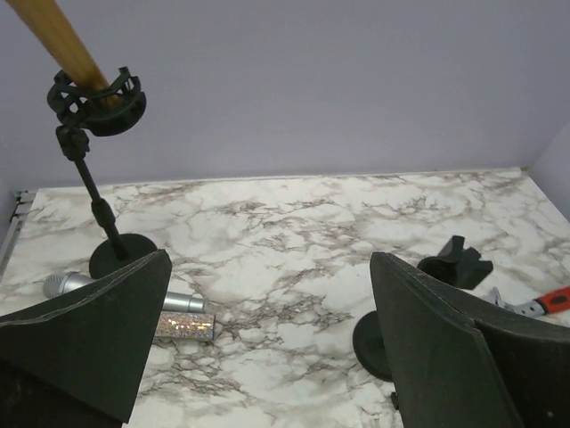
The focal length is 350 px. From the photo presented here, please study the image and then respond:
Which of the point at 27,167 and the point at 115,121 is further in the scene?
the point at 27,167

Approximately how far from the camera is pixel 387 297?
0.126 meters

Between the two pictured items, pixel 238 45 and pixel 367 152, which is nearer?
pixel 238 45

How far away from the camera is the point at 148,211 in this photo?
66.2 centimetres

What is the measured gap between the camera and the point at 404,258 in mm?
654

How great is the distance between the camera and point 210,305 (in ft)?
1.815

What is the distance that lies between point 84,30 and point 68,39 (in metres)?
0.189

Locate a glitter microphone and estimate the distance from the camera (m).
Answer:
[182,326], 0.489 m

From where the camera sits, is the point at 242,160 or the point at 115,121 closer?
the point at 115,121

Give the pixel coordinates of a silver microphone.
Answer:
(73, 283)

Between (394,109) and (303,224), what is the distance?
291 mm

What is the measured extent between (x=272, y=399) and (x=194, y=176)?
1.501 feet

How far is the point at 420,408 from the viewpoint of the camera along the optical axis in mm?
98

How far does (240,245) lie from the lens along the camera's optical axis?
633 mm

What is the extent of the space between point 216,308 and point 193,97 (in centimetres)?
35.8

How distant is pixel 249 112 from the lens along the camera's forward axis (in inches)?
25.26

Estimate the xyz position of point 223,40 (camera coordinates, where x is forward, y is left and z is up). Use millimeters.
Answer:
(535, 99, 274)

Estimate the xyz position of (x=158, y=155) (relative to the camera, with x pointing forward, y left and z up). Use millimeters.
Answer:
(678, 250, 122)

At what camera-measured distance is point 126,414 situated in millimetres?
108
